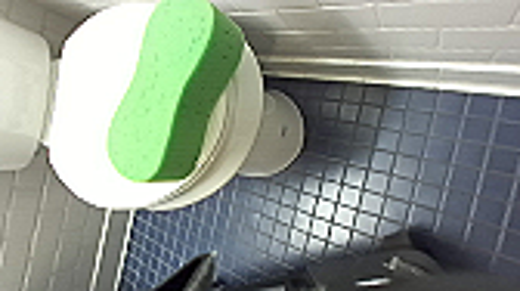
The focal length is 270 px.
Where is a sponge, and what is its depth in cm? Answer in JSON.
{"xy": [193, 47], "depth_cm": 29.6}
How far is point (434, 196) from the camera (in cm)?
59.9
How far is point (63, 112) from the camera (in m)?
0.556
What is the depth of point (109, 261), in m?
1.087
